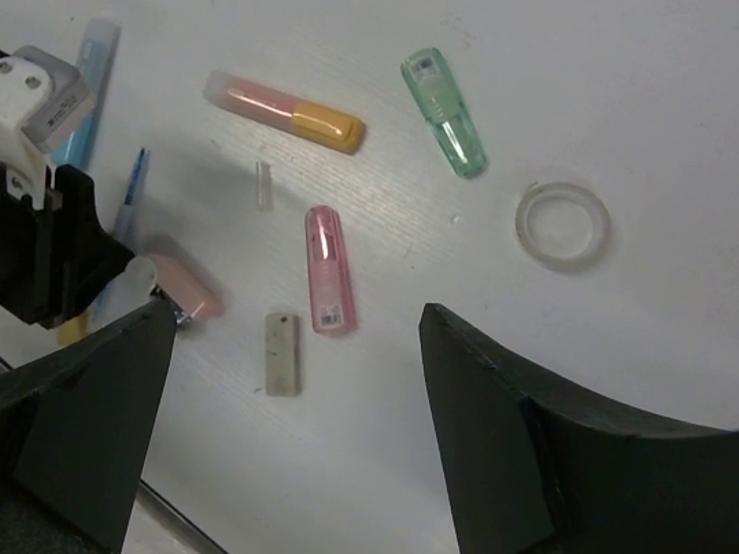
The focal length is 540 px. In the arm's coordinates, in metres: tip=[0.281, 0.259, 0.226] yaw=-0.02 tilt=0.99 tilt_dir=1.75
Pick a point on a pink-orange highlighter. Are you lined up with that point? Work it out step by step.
Pink-orange highlighter: at (332, 302)
Going straight down, the gripper lands at: (402, 305)
Error right in the image: about -0.043 m
Error up in the image: about 0.001 m
Image right, in the arm's axes = (cos(yaw), sin(yaw)) = (cos(-0.02), sin(-0.02)) = (1.000, -0.020)
Image up, in the arm's axes = (-sin(yaw), cos(yaw)) = (0.020, 1.000)
Move = error right * image right + error up * image up = -0.043 * (1.000, -0.020) + 0.001 * (0.020, 1.000) = (-0.043, 0.002) m
New position = tip + move = (0.281, 0.259) + (-0.043, 0.002) = (0.238, 0.261) m
Distance to move = sqrt((-0.043)^2 + 0.002^2) = 0.043 m
Lined up (within 0.02 m)? 0.043 >= 0.02, so no
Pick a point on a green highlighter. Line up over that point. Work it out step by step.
Green highlighter: at (432, 85)
Going straight down, the gripper lands at: (402, 305)
Error right in the image: about 0.023 m
Error up in the image: about 0.136 m
Image right, in the arm's axes = (cos(yaw), sin(yaw)) = (cos(-0.02), sin(-0.02)) = (1.000, -0.020)
Image up, in the arm's axes = (-sin(yaw), cos(yaw)) = (0.020, 1.000)
Move = error right * image right + error up * image up = 0.023 * (1.000, -0.020) + 0.136 * (0.020, 1.000) = (0.026, 0.136) m
New position = tip + move = (0.281, 0.259) + (0.026, 0.136) = (0.307, 0.395) m
Distance to move = sqrt(0.026^2 + 0.136^2) = 0.138 m
Lined up before the move (within 0.02 m)? 0.138 >= 0.02, so no
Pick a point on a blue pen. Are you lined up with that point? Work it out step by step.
Blue pen: at (98, 51)
Going straight down, the gripper lands at: (402, 305)
Error right in the image: about -0.227 m
Error up in the image: about 0.193 m
Image right, in the arm's axes = (cos(yaw), sin(yaw)) = (cos(-0.02), sin(-0.02)) = (1.000, -0.020)
Image up, in the arm's axes = (-sin(yaw), cos(yaw)) = (0.020, 1.000)
Move = error right * image right + error up * image up = -0.227 * (1.000, -0.020) + 0.193 * (0.020, 1.000) = (-0.223, 0.198) m
New position = tip + move = (0.281, 0.259) + (-0.223, 0.198) = (0.058, 0.457) m
Distance to move = sqrt((-0.223)^2 + 0.198^2) = 0.298 m
Lined up (within 0.02 m)? 0.298 >= 0.02, so no
